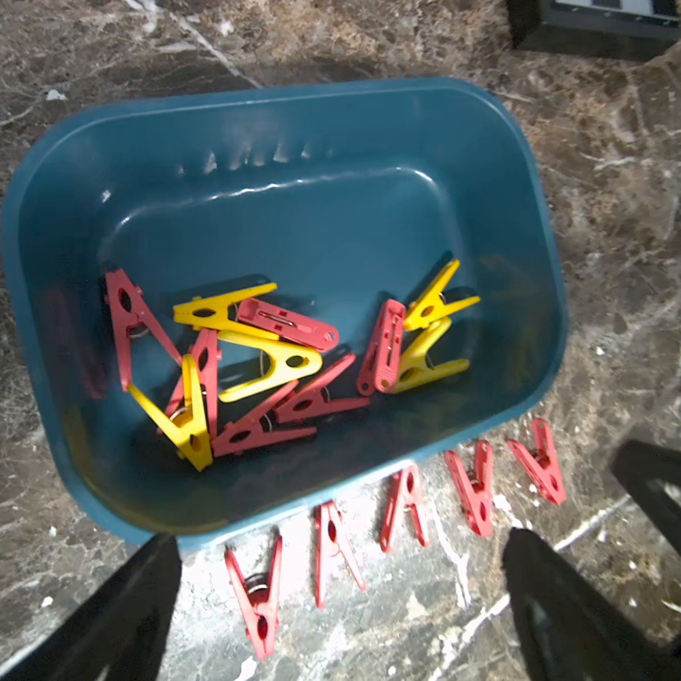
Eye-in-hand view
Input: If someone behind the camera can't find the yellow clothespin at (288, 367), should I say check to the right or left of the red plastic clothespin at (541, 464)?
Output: left
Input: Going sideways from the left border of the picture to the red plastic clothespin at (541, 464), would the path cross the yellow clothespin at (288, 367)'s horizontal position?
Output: yes
